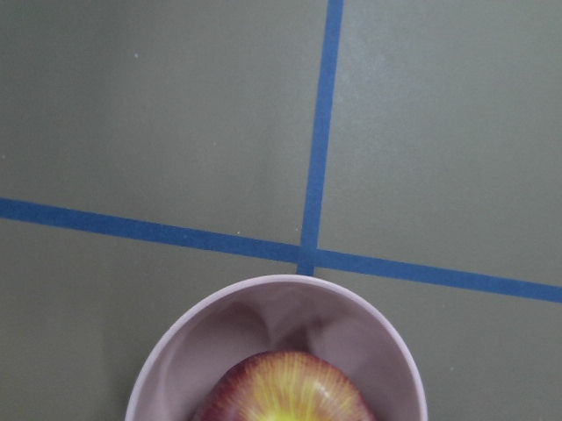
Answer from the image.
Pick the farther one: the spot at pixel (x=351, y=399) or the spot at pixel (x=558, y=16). The spot at pixel (x=558, y=16)
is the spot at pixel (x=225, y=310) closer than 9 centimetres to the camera No
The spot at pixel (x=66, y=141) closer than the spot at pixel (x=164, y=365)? No
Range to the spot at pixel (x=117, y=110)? 22.1 centimetres
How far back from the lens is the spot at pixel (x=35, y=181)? 20.8 centimetres
